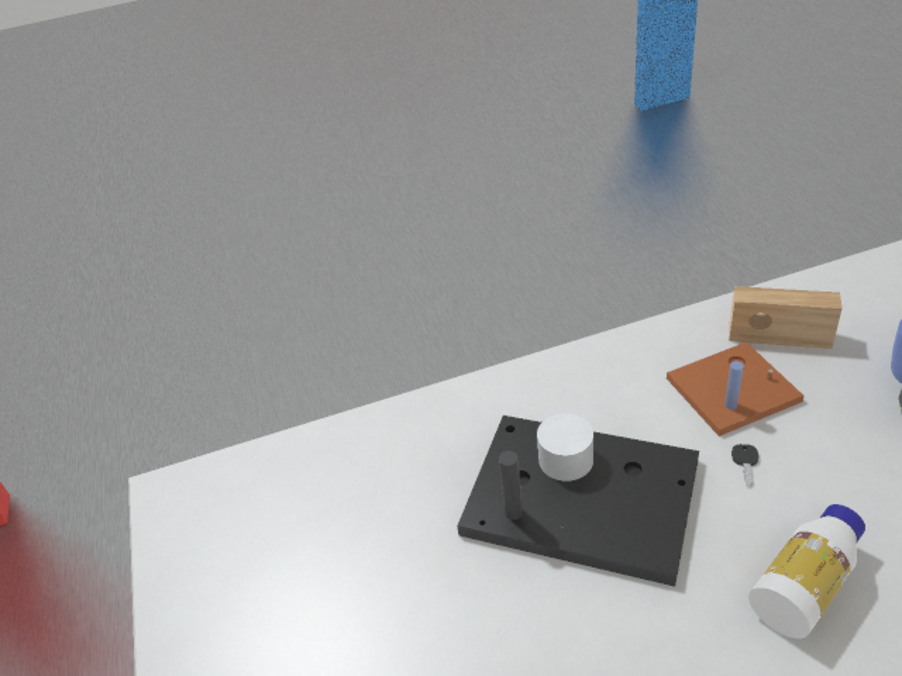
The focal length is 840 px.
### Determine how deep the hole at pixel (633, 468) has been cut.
0.006 m

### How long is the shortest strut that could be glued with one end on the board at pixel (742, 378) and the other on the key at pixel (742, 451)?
0.017 m

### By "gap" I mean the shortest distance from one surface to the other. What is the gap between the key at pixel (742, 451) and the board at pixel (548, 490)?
0.028 m

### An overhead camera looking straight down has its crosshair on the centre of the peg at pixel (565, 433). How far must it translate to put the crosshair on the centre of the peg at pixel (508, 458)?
0.070 m

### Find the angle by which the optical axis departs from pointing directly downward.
49°

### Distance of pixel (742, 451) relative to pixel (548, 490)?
0.170 m

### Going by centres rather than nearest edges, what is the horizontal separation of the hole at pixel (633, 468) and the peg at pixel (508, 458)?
0.108 m

